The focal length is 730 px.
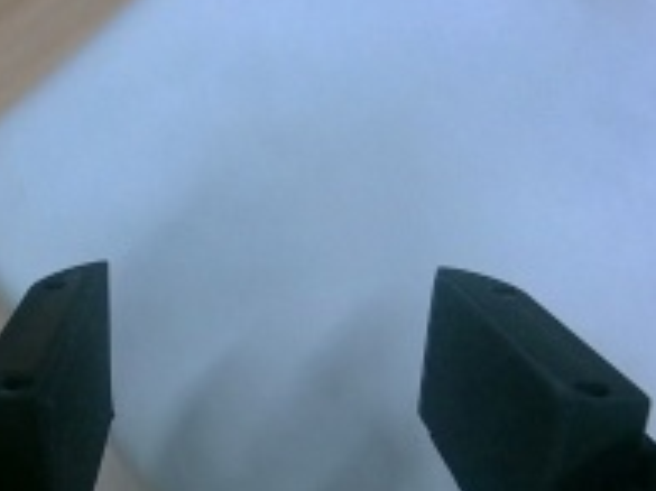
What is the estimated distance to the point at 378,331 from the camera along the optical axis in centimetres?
13.5

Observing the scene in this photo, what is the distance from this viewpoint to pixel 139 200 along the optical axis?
155 millimetres

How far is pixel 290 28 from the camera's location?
0.171 metres

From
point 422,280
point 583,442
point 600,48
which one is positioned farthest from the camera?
point 600,48

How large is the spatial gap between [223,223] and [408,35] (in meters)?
0.061

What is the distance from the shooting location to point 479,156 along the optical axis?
0.157m

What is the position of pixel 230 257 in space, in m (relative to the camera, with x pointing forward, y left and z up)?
(0.149, 0.020, -0.002)

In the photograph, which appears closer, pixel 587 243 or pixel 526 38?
pixel 587 243

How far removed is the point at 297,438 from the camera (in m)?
0.135

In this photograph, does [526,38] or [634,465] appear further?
[526,38]

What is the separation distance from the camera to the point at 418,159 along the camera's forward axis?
157mm

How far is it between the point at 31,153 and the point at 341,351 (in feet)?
0.283

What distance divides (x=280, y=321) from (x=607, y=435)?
0.262ft

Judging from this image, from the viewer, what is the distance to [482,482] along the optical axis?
8.5 centimetres

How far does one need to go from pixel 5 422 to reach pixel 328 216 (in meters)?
0.095

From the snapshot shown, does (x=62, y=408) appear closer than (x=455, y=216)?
Yes

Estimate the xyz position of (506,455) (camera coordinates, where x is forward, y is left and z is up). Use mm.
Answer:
(80, -18, -22)

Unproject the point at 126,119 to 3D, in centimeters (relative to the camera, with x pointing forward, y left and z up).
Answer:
(16.4, 4.7, 2.9)

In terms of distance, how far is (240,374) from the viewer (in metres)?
0.140

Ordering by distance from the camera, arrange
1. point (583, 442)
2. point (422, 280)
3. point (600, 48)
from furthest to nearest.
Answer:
point (600, 48) → point (422, 280) → point (583, 442)

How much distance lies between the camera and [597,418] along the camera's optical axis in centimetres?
7.1

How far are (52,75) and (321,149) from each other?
7.7 centimetres

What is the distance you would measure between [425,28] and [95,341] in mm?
112
